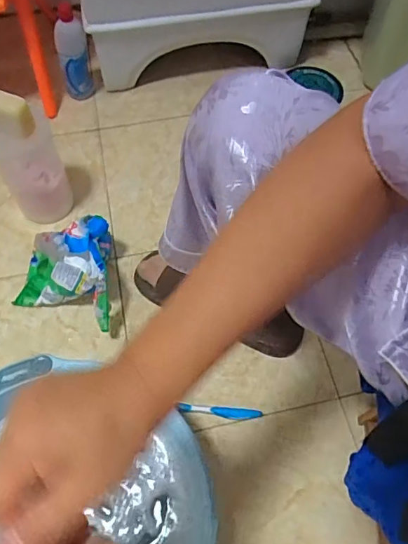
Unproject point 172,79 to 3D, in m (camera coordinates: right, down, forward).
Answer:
(-0.075, -0.449, 1.053)

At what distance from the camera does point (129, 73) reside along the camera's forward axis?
1012 millimetres

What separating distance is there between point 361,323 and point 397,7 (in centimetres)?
66.0

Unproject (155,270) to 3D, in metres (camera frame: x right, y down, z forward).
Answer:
(-0.079, -0.005, 0.781)

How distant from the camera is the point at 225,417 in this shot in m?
0.746

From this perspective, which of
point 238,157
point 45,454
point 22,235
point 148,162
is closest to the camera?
point 45,454

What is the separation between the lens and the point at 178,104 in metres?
1.032

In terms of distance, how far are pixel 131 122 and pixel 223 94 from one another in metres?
0.695

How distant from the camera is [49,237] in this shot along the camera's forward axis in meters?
0.752

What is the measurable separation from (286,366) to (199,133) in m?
0.499

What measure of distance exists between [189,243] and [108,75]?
0.608m

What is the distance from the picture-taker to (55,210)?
2.840ft

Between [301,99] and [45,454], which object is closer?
[45,454]

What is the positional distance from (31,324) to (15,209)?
0.244 metres

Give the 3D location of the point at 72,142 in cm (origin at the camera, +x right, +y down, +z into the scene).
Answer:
(-27.8, -27.4, 96.8)

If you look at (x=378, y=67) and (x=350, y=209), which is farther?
(x=378, y=67)

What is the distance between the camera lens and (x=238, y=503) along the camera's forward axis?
71.0 cm

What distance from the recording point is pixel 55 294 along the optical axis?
77.2 cm

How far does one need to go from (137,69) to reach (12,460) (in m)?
0.927

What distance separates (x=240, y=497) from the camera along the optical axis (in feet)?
2.343

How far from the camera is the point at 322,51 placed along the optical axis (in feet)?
3.559

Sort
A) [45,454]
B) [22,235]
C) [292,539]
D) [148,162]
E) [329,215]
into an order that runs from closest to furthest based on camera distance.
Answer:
1. [45,454]
2. [329,215]
3. [292,539]
4. [22,235]
5. [148,162]
